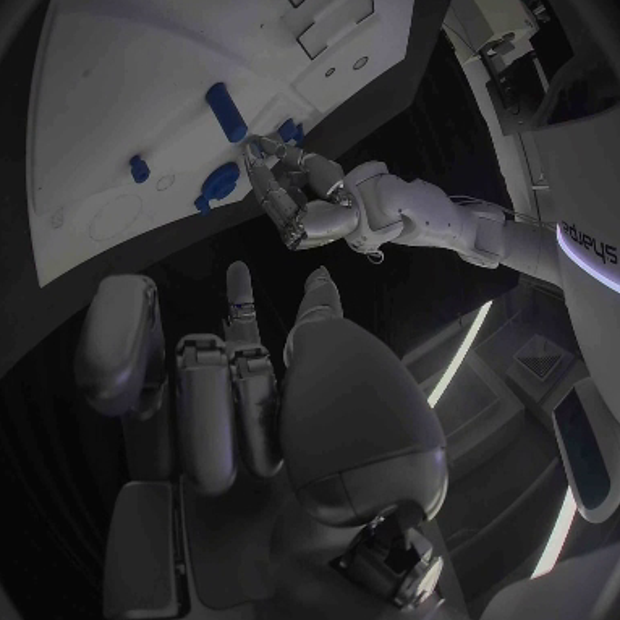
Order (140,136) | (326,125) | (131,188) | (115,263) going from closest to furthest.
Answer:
(140,136) → (131,188) → (115,263) → (326,125)

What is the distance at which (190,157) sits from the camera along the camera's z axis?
0.580 feet

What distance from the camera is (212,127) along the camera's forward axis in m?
0.159

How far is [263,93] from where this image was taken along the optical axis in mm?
175

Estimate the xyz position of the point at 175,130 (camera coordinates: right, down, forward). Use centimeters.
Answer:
(-9.9, -11.2, 12.5)

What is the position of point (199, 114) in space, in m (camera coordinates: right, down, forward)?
(-0.083, -0.124, 0.130)

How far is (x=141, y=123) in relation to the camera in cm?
9.3

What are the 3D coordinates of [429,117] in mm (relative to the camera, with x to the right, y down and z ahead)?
(706, -888, 979)

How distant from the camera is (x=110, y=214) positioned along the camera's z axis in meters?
0.147

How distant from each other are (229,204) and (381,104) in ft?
1.334

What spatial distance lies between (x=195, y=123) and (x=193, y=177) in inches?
3.82

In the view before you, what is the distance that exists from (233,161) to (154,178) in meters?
0.124

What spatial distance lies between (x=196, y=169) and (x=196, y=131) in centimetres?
7.1

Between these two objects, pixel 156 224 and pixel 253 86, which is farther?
pixel 156 224

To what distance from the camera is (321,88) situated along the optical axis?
0.728 ft

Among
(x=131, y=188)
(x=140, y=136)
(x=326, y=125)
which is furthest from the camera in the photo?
(x=326, y=125)

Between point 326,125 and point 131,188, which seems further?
point 326,125

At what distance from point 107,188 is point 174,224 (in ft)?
0.653

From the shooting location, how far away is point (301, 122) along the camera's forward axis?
281 millimetres

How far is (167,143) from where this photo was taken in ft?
0.426

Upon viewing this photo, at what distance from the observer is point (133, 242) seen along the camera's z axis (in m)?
0.231

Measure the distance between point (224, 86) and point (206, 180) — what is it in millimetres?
151

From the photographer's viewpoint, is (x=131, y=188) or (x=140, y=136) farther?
(x=131, y=188)
